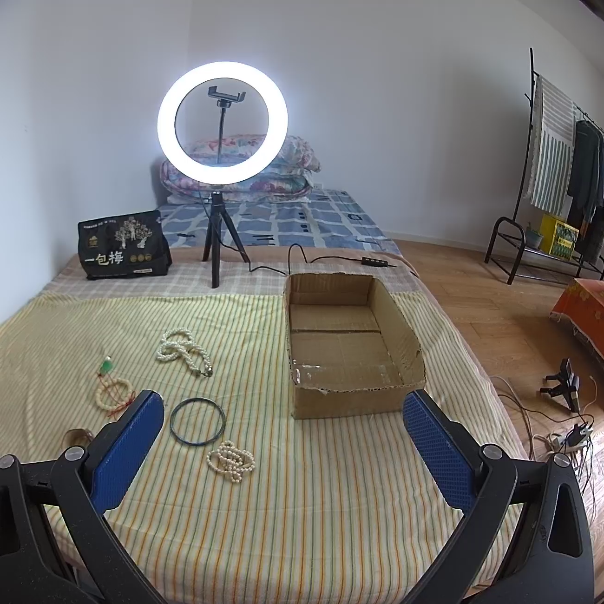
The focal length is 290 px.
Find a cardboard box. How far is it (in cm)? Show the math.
Position in the image: (354, 351)
Opposite edges: (288, 347), (417, 337)
Apparent span = √((417 − 288)² + (347 − 337)²) = 129 px
Physical span ≈ 19.2 cm
Distance from the camera = focal length × physical span ÷ apparent span = 290 × 19.2 ÷ 129 = 43.2 cm
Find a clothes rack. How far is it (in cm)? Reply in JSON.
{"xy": [520, 244], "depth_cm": 135.4}
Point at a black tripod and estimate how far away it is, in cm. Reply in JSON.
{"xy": [218, 214], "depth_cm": 58.0}
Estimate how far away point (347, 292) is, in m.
0.520
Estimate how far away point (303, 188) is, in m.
1.257
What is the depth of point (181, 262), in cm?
68.7
